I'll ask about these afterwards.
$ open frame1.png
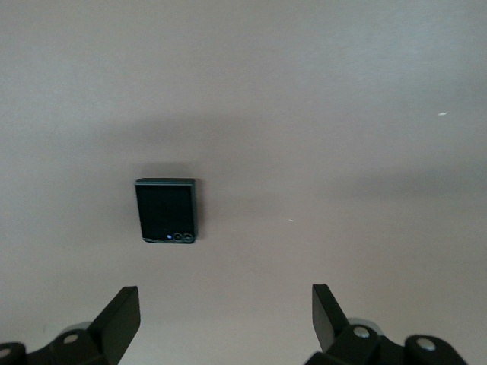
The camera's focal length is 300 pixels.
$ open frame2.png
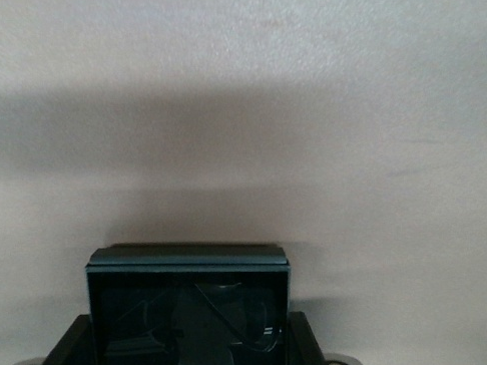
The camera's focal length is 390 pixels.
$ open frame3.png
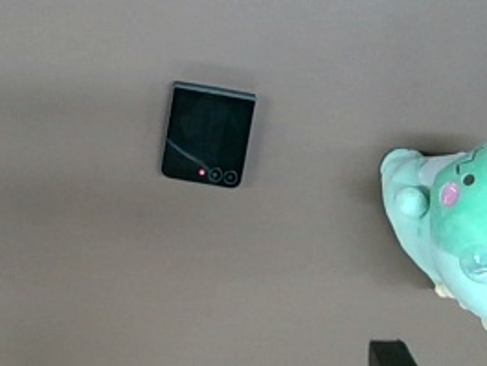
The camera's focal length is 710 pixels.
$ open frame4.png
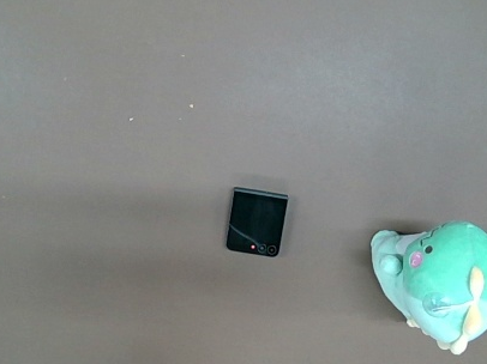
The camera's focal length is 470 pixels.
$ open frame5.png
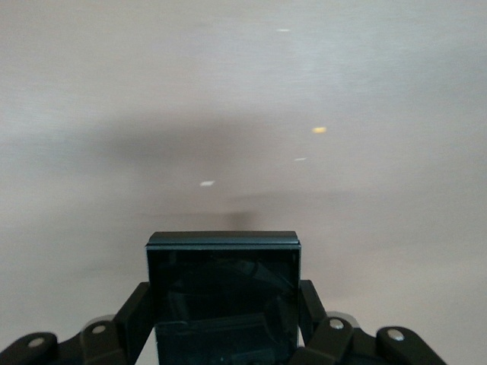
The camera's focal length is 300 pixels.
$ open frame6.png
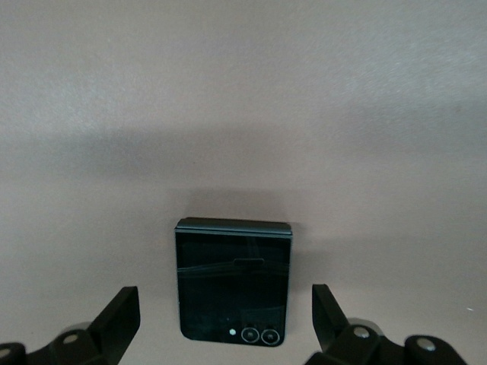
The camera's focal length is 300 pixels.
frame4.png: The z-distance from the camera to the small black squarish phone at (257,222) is 61.0 centimetres.
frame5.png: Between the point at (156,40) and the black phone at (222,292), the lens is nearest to the black phone at (222,292).
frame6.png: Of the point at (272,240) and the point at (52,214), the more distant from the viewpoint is the point at (52,214).
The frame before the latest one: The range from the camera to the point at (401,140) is 19.2 centimetres.
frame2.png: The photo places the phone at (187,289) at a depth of 13.5 centimetres.
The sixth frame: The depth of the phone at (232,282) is 18.1 centimetres.
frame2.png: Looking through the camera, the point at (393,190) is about 14.6 centimetres away.
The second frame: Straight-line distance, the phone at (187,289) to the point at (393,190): 8.3 centimetres.
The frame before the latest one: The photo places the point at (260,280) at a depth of 13.5 centimetres.
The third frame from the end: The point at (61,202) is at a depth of 63.1 centimetres.
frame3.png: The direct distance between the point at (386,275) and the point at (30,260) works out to 32.3 centimetres.
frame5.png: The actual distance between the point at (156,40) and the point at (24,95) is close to 8.9 centimetres.
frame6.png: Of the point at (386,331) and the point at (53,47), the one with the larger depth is the point at (386,331).
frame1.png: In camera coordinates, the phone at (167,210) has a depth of 36.3 centimetres.
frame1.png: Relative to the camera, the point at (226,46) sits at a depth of 31.7 centimetres.
